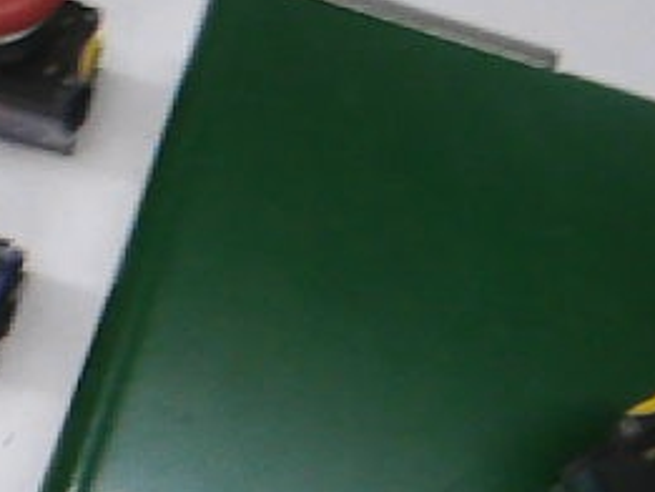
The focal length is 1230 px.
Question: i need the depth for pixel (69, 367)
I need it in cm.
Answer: 31.2 cm

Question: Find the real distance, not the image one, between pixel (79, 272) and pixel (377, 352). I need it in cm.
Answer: 10.2 cm

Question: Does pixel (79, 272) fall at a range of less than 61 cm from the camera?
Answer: Yes

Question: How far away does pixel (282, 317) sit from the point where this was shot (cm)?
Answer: 25.2 cm

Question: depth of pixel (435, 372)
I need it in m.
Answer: 0.252 m

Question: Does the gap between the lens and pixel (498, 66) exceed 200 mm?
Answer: Yes

